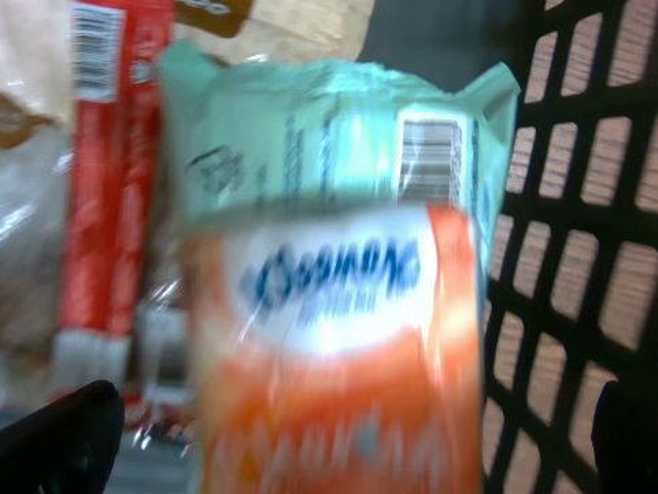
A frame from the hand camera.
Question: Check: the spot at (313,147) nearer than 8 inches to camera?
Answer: yes

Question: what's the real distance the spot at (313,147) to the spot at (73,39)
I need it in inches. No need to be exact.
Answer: 5 inches

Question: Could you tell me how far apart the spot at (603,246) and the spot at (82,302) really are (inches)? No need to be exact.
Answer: 7 inches

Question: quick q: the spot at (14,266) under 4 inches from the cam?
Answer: no

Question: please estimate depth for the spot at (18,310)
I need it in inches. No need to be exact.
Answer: 7 inches

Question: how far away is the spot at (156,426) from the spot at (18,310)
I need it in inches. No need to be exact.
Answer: 3 inches

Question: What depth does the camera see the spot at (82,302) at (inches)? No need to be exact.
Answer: 7 inches

